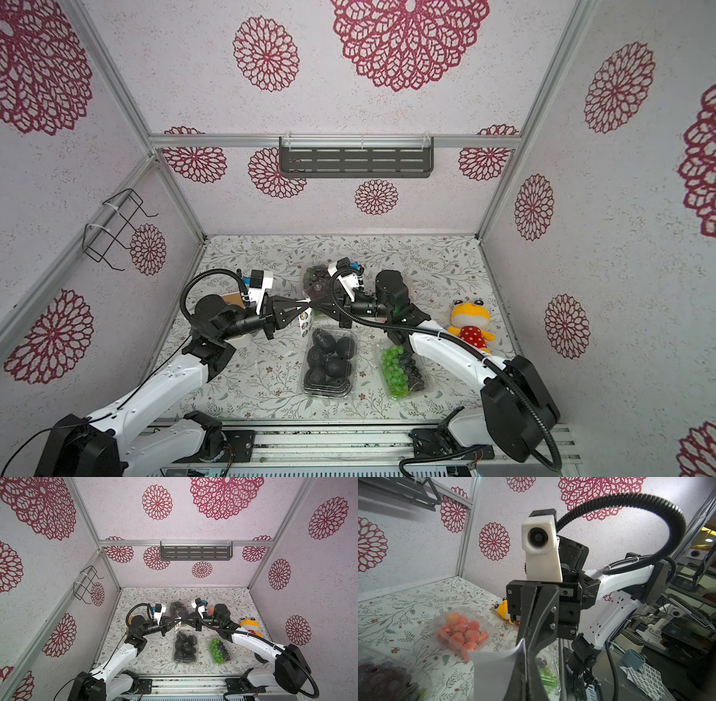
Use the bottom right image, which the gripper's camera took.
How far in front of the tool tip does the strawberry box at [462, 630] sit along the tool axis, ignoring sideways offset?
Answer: Roughly 9.4in ahead of the tips.
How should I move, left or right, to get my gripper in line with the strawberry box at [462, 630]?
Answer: From what I can see, left.
